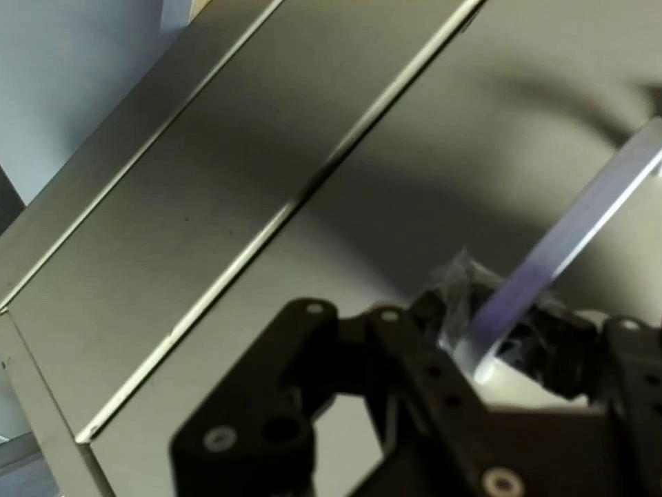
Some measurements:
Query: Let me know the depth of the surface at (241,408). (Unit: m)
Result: 0.092 m.
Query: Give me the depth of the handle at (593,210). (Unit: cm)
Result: 12.9 cm.
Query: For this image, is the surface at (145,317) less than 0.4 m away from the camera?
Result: Yep.
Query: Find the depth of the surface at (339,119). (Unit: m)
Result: 0.212 m.
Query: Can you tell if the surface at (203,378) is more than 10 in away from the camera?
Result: Nope.
